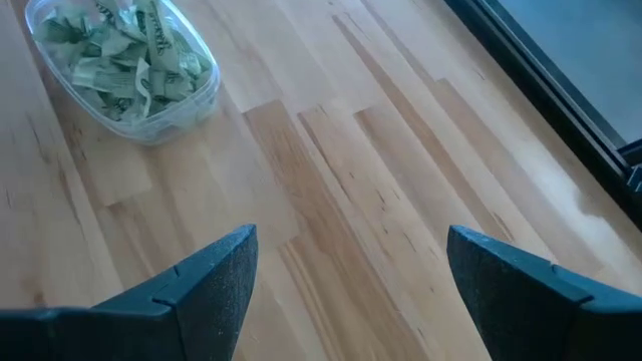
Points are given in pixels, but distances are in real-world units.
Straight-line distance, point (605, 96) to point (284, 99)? 1.943 m
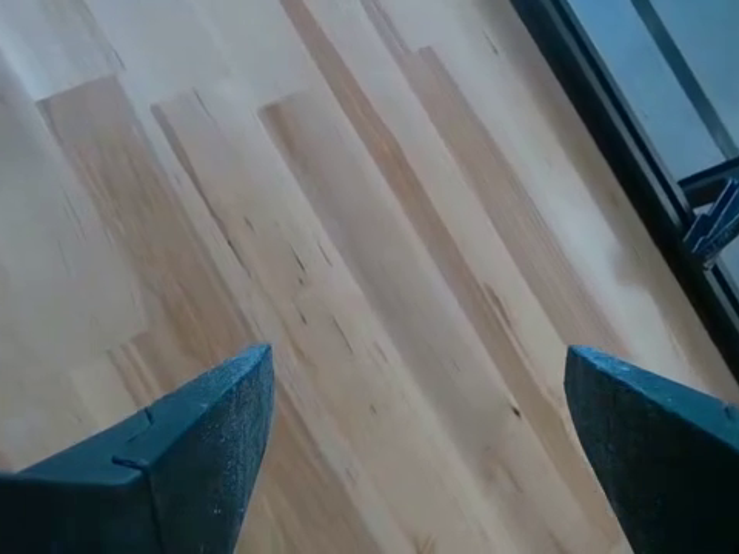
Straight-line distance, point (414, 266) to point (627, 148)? 0.158 m
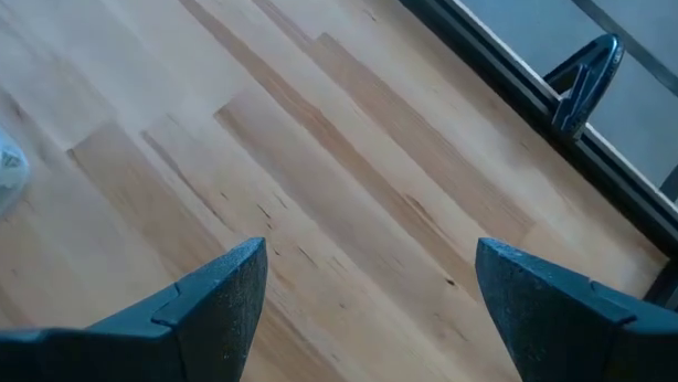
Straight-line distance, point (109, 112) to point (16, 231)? 0.097 m
